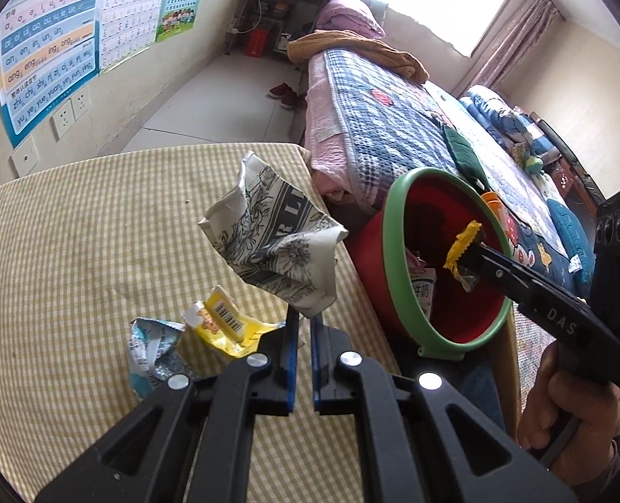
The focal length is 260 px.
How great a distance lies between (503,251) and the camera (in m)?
0.316

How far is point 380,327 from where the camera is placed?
300mm

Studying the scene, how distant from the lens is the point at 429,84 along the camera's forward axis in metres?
1.356

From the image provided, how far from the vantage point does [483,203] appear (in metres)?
0.328

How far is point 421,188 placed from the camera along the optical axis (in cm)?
33.4

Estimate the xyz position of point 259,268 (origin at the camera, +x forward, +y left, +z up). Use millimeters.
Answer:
(107, 21, -7)

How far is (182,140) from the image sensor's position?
3.115ft

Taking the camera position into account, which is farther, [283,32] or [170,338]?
[283,32]

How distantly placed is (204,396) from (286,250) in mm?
63

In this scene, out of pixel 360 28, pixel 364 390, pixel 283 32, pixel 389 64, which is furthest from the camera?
pixel 283 32

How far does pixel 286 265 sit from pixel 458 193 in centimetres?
34.7

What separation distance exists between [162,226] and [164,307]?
0.320 ft

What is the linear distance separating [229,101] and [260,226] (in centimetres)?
144.6

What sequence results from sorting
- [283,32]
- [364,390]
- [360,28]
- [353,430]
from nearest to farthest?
[364,390], [353,430], [360,28], [283,32]

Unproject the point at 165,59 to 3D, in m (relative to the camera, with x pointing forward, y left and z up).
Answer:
(0.816, 0.694, 0.923)

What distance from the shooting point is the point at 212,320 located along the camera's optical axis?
0.198 metres

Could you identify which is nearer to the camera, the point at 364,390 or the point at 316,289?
the point at 364,390

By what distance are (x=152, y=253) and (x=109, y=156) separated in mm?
192

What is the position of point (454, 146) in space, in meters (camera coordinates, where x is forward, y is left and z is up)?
(0.663, -0.456, 0.328)

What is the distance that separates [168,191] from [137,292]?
5.44 inches

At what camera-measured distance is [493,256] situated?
0.457 ft

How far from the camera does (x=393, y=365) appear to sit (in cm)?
27.5

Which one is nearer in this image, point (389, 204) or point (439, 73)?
point (389, 204)
